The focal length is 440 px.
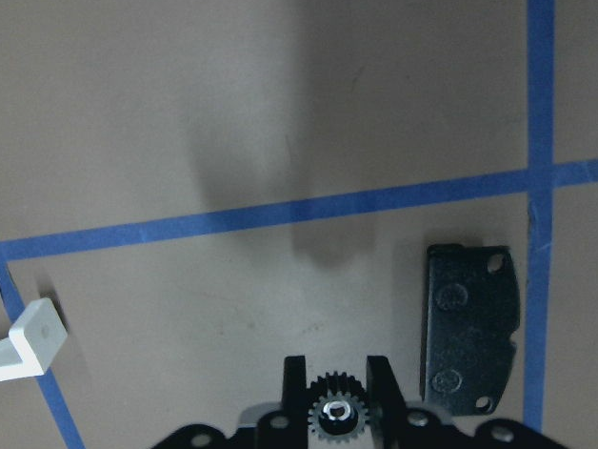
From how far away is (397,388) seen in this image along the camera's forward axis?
133 millimetres

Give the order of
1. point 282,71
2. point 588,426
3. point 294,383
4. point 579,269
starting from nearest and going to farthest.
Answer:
1. point 294,383
2. point 282,71
3. point 579,269
4. point 588,426

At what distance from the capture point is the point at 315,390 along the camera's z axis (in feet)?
0.508

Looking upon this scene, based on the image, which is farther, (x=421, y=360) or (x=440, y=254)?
(x=421, y=360)

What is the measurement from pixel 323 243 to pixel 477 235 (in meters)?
0.067

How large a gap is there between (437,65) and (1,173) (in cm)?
18.5

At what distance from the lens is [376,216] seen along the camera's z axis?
0.624 ft

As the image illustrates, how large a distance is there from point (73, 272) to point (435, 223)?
16.5cm

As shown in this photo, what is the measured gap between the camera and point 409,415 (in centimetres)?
11.5

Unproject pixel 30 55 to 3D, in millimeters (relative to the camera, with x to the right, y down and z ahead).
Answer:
(-104, -65, 171)

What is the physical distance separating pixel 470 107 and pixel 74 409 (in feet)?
0.792

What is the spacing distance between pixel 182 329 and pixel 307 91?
0.125 meters

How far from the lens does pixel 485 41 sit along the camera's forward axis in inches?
6.51

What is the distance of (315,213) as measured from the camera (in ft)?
0.625

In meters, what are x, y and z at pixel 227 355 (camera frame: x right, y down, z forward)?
(-0.035, 0.064, 0.217)

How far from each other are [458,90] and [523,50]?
2.7cm

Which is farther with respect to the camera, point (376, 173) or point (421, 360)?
point (421, 360)

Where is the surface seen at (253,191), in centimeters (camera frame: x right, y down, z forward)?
(-1.9, -1.4, 18.8)

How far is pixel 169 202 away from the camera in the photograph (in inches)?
7.50

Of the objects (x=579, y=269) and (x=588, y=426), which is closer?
(x=579, y=269)

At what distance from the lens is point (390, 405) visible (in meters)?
0.123

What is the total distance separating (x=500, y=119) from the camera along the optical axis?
0.574 ft

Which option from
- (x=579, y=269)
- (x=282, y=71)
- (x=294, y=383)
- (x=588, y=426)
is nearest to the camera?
(x=294, y=383)
